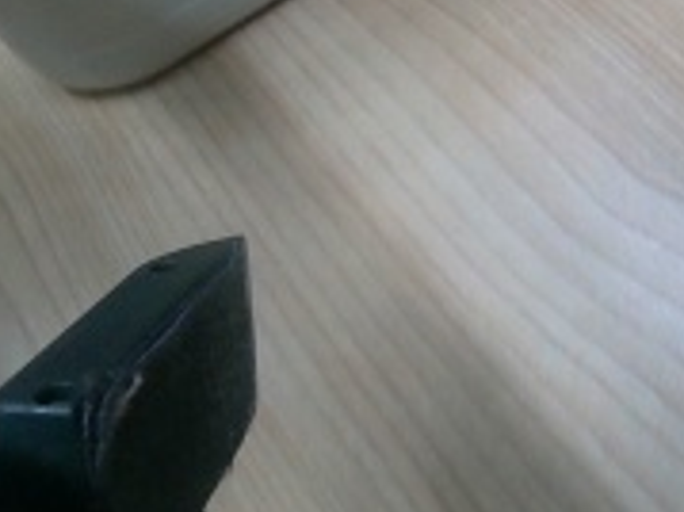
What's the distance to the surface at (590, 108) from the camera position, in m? 0.173 m from the camera.
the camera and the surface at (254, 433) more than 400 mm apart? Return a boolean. false
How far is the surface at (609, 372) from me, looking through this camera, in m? 0.141 m from the camera.
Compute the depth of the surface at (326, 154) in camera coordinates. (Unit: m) 0.190 m, roughly.
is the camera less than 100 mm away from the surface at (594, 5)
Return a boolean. false
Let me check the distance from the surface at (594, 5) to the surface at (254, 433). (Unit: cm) Somewhere around 12.2 cm.
